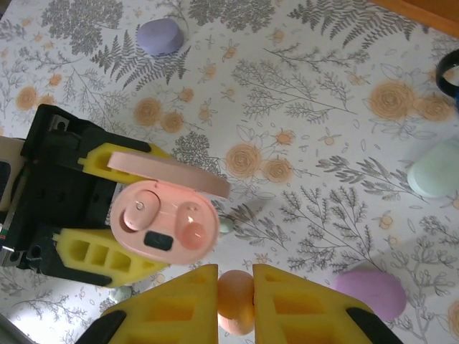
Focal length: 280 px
Would a gripper entering from the left border of the photo reach the mint case at (434,168) sooner than one entering from the right border? no
Would the mint case at (434,168) be left of centre in a horizontally flipped copy of this image? yes
